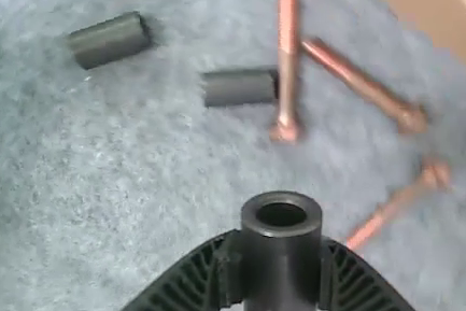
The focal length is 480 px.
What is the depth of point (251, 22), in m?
0.243
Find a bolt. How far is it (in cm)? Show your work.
Location: (410, 116)
Edge pixels: (314, 39), (423, 130)
Span in pixels = √((423 - 314)² + (130 - 39)²) = 142 px
Actual span ≈ 7.2 cm
Distance from the camera = focal length × actual span / span in pixels = 480 × 7.2 / 142 = 24.3 cm
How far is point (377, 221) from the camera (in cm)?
25.8
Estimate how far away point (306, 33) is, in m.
0.247
